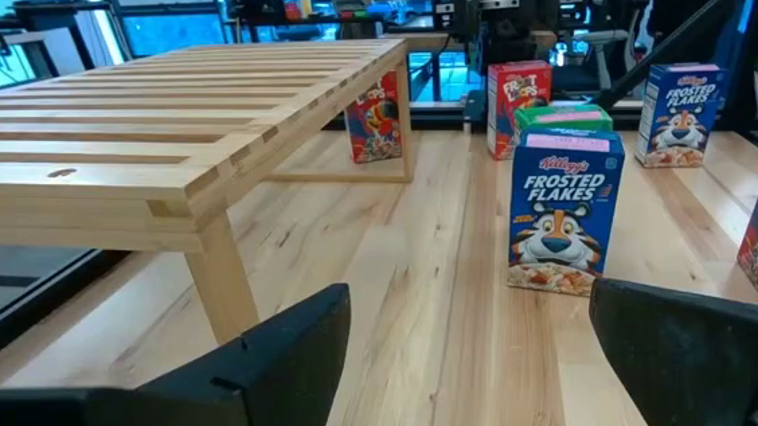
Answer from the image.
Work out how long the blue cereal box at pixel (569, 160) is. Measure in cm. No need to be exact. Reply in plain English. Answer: It's about 13 centimetres long.
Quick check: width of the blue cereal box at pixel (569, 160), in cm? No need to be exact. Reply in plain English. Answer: Around 7 centimetres, I'd say.
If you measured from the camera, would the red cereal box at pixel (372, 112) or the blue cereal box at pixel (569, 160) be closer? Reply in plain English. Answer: The blue cereal box is in front.
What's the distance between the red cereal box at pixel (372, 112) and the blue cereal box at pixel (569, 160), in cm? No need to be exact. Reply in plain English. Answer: ~37 centimetres
